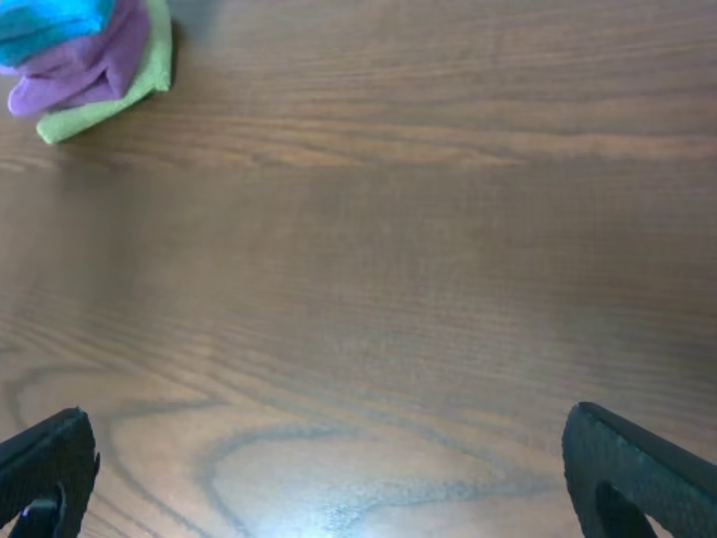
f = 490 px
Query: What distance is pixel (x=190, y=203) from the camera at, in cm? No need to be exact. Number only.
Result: 39
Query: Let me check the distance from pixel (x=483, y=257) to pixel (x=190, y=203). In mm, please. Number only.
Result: 239
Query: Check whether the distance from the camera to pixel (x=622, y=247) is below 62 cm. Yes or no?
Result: yes
